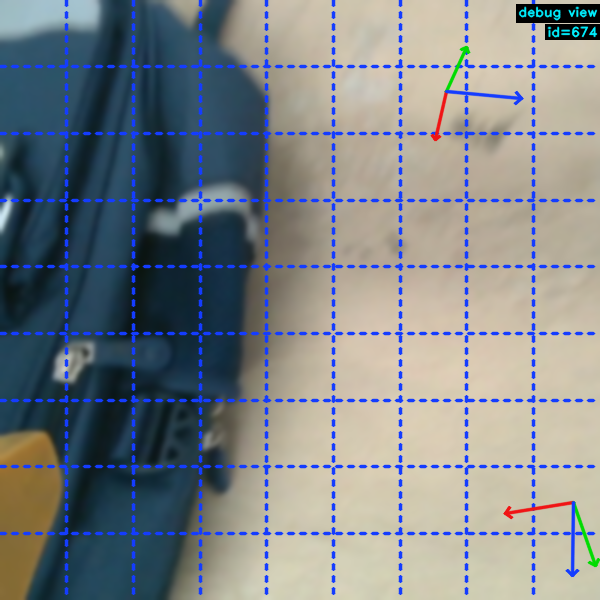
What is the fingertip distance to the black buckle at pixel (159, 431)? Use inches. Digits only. 5.4
